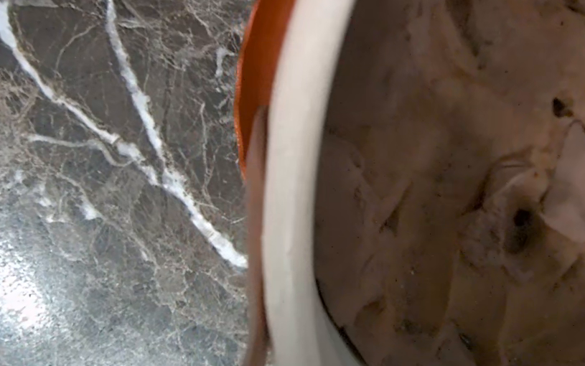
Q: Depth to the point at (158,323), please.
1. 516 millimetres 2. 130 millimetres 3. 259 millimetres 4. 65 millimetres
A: 3.
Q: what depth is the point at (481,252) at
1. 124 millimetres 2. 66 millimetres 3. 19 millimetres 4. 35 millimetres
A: 1.
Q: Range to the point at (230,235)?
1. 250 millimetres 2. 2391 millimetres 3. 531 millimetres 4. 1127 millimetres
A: 1.
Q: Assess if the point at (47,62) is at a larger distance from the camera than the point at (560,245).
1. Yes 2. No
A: 1.
